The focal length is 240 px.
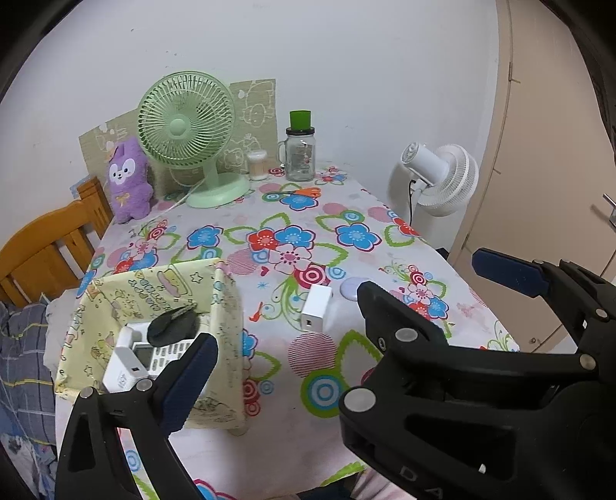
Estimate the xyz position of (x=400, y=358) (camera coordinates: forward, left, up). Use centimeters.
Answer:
(5.9, -2.5, -2.5)

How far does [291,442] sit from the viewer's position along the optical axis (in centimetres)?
18.7

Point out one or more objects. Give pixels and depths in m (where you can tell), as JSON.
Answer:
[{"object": "white charger block", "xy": [317, 312], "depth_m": 0.260}, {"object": "lilac oval case", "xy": [352, 289]}, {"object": "white remote", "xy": [169, 352], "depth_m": 0.211}, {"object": "yellow fabric box", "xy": [162, 285], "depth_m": 0.233}]

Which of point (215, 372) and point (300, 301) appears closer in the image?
point (215, 372)

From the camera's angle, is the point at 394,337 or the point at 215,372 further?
the point at 215,372

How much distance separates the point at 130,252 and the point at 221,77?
494 millimetres

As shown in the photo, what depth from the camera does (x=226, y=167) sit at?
2.036 ft

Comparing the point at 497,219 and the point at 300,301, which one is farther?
the point at 497,219

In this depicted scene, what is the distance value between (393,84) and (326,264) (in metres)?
0.703

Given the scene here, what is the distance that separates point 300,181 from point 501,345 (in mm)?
570

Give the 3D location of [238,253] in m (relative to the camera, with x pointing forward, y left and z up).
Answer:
(0.388, 0.122, 0.027)

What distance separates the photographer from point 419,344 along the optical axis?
0.060 m

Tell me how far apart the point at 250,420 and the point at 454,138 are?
1192 mm

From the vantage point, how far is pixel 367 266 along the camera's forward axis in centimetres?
36.2

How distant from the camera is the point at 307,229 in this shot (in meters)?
0.435

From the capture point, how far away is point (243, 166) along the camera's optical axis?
2.090 ft

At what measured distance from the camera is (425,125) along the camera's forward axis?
0.728m

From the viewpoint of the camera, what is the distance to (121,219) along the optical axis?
475 mm
